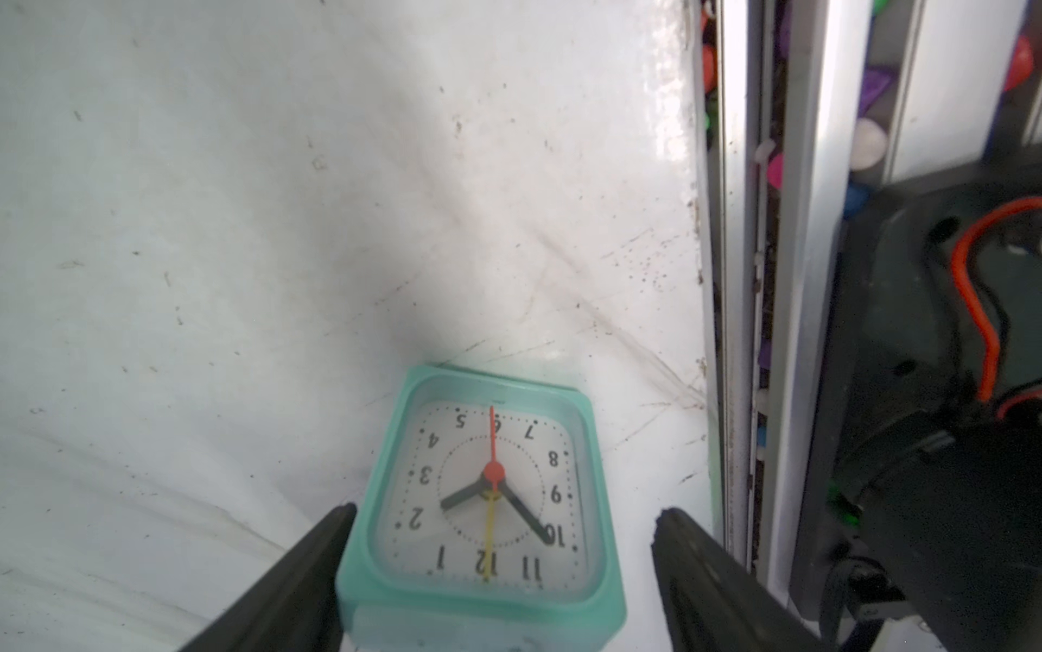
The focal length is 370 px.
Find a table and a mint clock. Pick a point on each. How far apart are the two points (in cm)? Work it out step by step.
Table: pixel (226, 226), depth ≈ 9.8 cm
Mint clock: pixel (480, 451), depth ≈ 9.9 cm
Offset across the image ≈ 8.9 cm
Depth offset = 9.9 − 9.8 = 0.1 cm
Distance = √(offset across the image² + depth offset²) = √(8.9² + 0.1²) = 8.9 cm
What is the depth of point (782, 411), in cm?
12.9
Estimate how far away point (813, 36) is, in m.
0.080
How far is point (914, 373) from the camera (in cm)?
11.3
